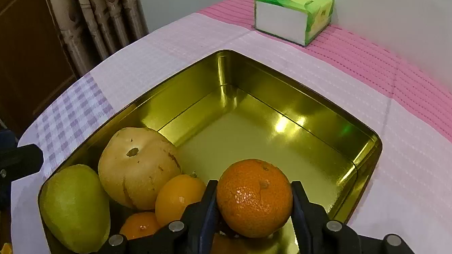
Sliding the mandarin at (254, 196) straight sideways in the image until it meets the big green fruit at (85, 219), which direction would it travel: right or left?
left
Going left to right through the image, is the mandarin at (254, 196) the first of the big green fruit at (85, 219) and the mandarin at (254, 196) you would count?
no
